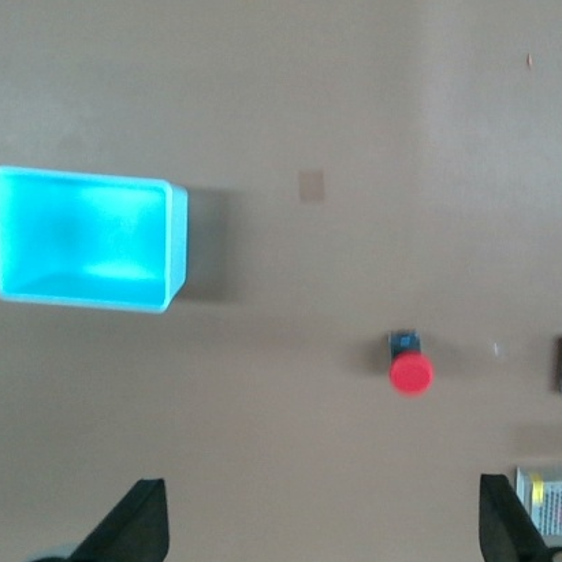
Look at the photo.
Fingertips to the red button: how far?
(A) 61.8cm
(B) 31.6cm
(B)
